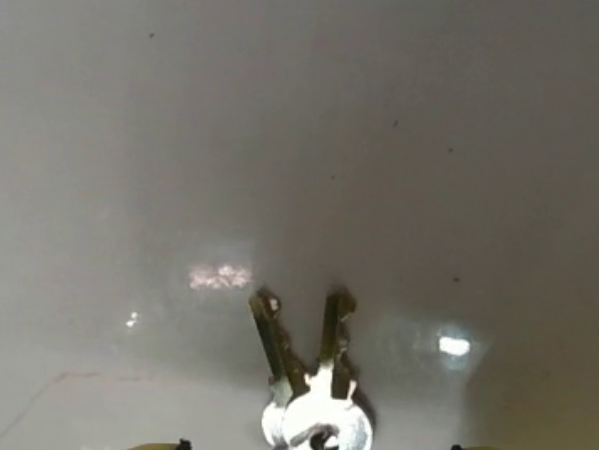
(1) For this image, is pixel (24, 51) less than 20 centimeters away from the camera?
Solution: yes
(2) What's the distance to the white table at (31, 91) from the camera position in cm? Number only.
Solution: 10.1
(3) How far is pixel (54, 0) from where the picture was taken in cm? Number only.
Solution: 9.3
